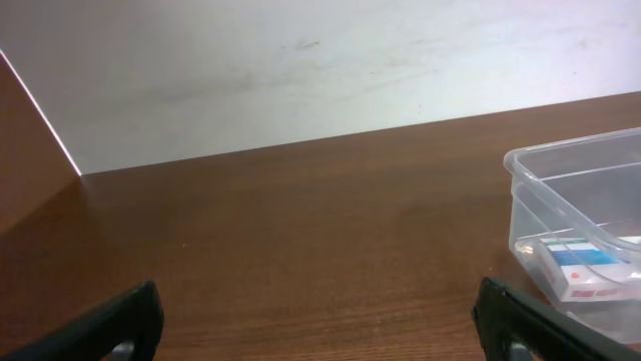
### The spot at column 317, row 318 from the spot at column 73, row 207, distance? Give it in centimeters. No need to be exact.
50 cm

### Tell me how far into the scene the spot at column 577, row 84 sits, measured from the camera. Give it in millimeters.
568 mm

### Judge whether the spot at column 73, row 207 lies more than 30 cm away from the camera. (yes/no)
yes

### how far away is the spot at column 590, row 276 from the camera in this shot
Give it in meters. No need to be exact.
0.23 m

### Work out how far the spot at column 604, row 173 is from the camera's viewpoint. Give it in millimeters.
295 mm

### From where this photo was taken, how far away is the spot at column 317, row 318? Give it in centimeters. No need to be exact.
29 cm

